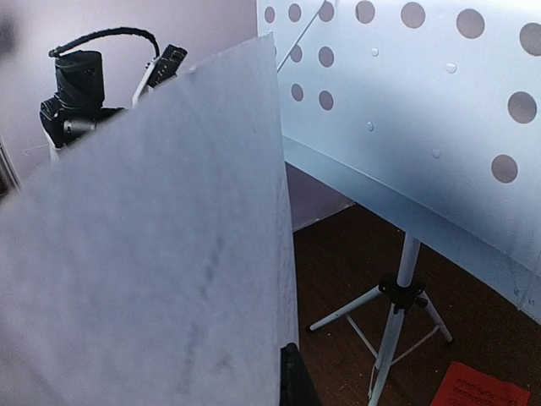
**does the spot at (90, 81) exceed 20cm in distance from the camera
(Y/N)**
Y

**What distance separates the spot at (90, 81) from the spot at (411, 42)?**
roughly 31.6cm

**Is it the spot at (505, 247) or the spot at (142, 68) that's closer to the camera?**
the spot at (505, 247)

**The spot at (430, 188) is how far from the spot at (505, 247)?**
roughly 7.2cm

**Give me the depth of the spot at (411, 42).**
roughly 15.5cm

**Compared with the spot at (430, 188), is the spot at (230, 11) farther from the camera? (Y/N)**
Y

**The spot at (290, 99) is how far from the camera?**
roughly 29.8cm

